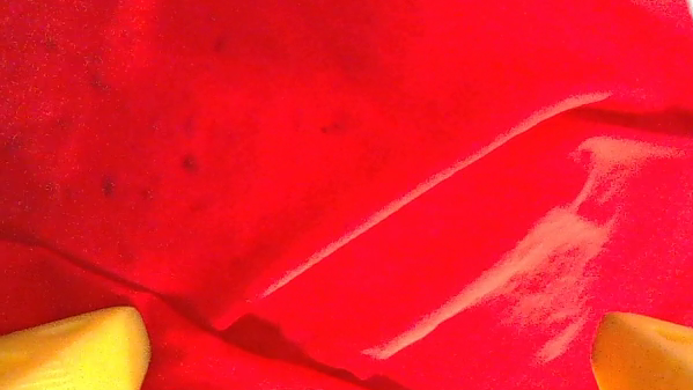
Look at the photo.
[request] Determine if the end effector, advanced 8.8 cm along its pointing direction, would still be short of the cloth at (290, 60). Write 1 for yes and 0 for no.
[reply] 0
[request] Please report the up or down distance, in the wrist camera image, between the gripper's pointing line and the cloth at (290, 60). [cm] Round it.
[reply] 5 cm up
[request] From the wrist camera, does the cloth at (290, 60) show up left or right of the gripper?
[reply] left
